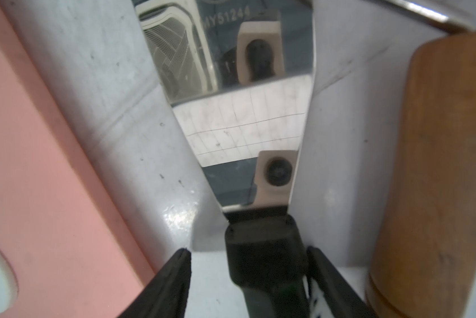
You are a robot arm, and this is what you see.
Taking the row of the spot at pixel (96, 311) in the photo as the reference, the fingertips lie above it.
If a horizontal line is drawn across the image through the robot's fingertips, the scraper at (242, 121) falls above it.
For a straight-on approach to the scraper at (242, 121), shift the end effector 0.3 cm to the left and 6.6 cm up.
